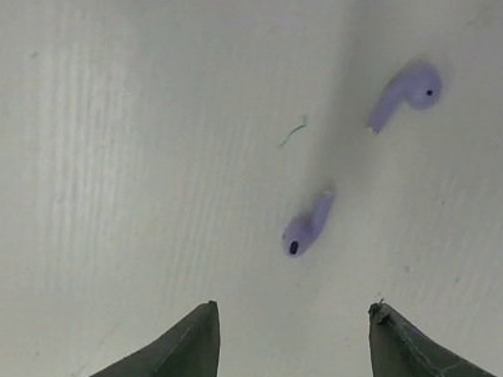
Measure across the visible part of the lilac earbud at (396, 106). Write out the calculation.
True size ≈ 3.3 cm
Opposite edges: (373, 130), (435, 68)
Size in the image = sqrt((435 - 373)^2 + (130 - 68)^2) = 88 px
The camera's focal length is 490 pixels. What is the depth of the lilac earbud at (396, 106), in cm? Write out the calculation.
Depth = focal length * true size / size in the image = 490 * 3.3 / 88 = 18.4 cm
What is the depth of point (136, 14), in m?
0.18
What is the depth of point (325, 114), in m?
0.20
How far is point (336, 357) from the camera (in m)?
0.25
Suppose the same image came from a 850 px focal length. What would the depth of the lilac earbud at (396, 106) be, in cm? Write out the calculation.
Depth = focal length * true size / size in the image = 850 * 3.3 / 88 = 31.9 cm
